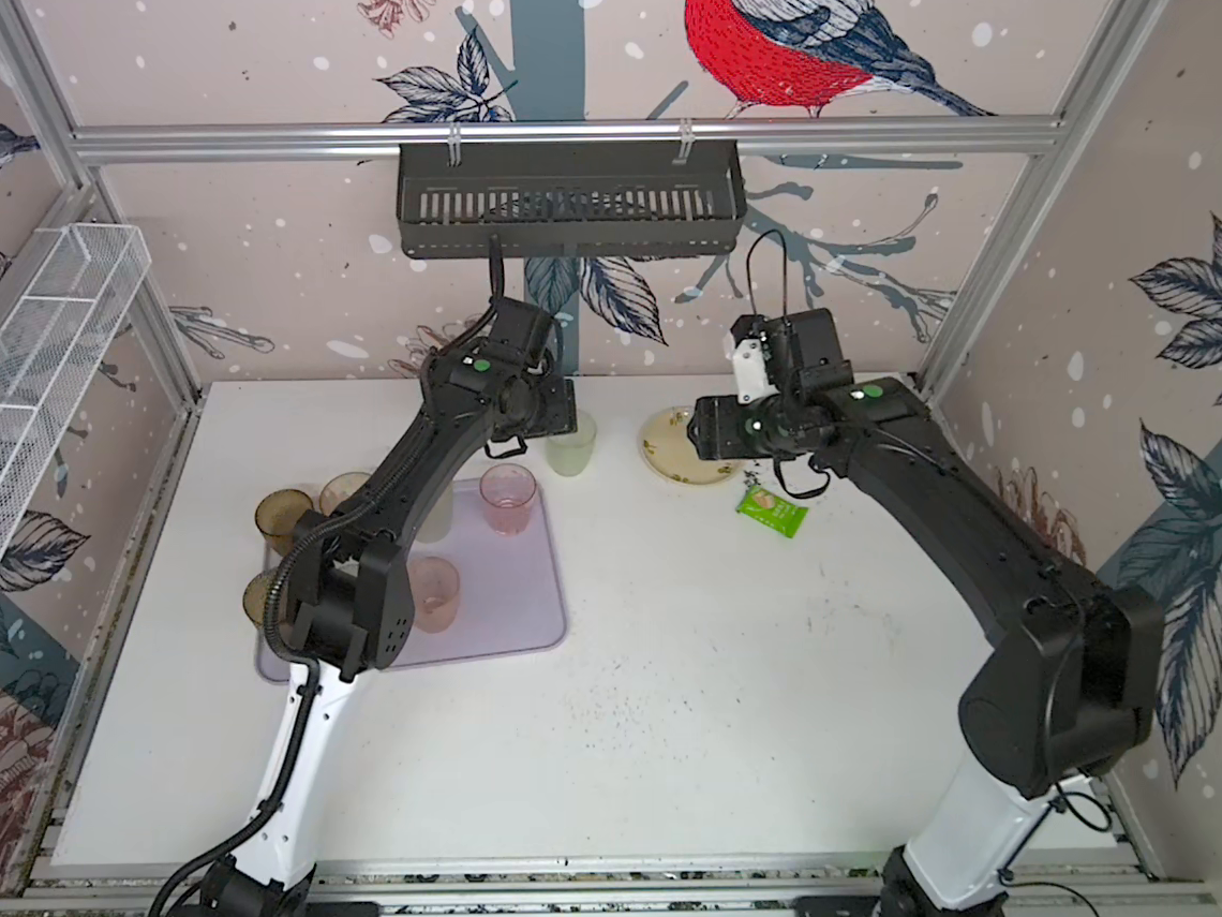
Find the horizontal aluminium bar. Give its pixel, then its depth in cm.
(838, 131), 92.9 cm
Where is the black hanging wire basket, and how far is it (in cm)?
(456, 200), 95.2 cm
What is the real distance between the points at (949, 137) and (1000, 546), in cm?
64.5
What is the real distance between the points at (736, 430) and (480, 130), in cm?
48.5
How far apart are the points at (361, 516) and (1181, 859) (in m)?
0.92
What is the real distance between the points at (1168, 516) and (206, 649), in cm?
106.5
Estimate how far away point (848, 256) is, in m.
1.10
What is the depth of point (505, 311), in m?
0.81
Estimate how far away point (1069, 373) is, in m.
0.94
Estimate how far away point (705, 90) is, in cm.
93.4
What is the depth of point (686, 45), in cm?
89.7
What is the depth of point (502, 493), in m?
1.06
